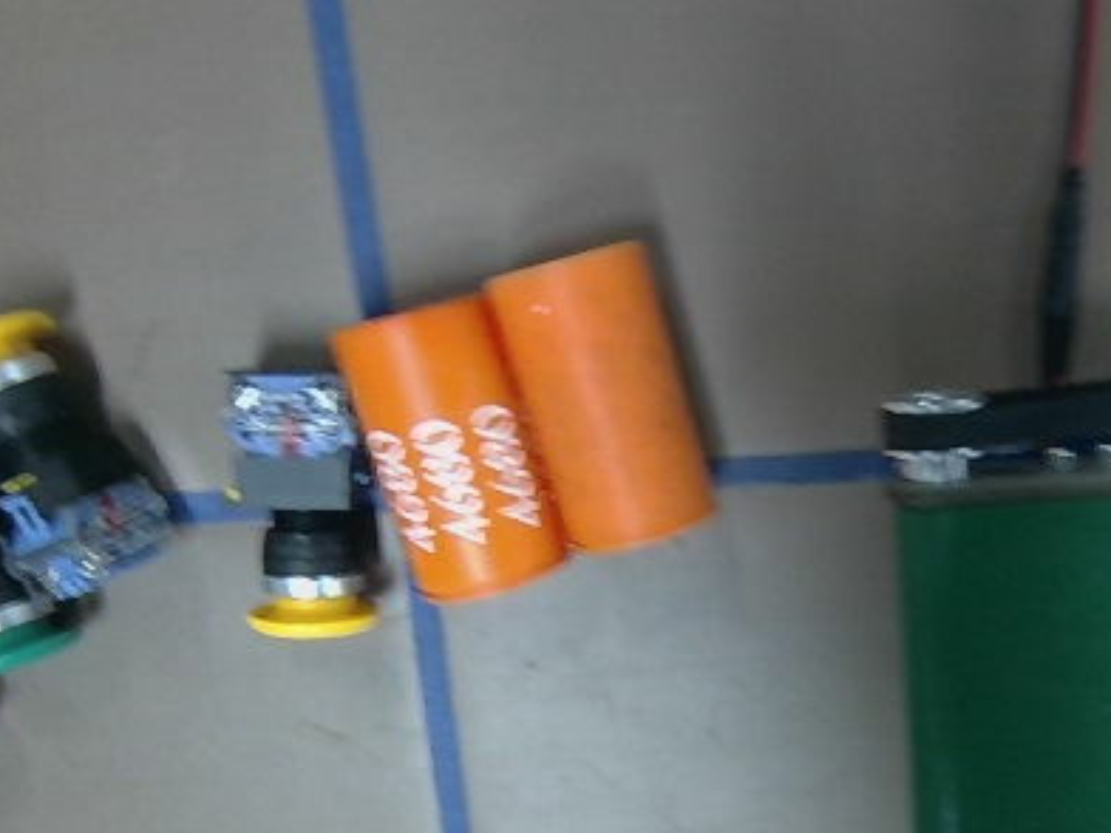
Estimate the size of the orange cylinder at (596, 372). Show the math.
Actual size ~ 8.1 cm
Endpoints: (563, 260), (646, 542)
Size in the image = sqrt((646 - 563)**2 + (542 - 260)**2) = 294 px
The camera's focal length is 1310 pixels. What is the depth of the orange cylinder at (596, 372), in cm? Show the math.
Depth = focal length * actual size / size in the image = 1310 * 8.1 / 294 = 36.1 cm
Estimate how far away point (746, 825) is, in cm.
44.8
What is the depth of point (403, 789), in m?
0.440
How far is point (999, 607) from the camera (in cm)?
35.1
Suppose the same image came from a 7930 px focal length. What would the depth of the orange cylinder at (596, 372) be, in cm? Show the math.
Depth = focal length * actual size / size in the image = 7930 * 8.1 / 294 = 218.5 cm
